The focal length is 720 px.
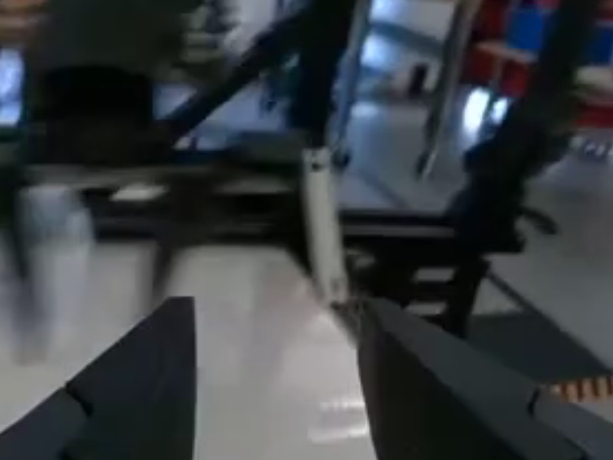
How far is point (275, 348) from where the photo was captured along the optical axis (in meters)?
0.599

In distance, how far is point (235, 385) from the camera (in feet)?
1.740

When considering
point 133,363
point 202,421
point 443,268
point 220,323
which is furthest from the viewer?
point 443,268

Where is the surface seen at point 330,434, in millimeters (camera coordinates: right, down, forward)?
(15, 141, 504)

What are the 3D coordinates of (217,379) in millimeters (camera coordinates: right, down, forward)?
(-67, 111, 534)

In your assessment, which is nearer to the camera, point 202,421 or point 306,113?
point 202,421

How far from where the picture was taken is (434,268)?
794 mm

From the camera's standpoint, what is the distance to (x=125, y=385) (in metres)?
0.074

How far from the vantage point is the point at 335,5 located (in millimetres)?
661

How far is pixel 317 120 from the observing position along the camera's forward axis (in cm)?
70.5

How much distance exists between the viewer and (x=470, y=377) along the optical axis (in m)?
0.081

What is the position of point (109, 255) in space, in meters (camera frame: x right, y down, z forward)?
(-0.191, 0.025, 0.676)

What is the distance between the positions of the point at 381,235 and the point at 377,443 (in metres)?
0.671

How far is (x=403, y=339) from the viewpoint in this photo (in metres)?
0.092

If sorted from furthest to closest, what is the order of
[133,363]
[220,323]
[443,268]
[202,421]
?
[443,268]
[220,323]
[202,421]
[133,363]

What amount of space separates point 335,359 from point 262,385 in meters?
0.089

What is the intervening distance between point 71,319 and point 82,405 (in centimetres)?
51.4

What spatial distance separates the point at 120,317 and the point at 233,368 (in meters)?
0.105

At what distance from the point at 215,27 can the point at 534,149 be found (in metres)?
0.499

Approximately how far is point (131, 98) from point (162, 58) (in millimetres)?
25

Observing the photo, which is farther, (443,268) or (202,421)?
(443,268)

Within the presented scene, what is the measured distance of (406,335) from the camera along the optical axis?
0.094 meters
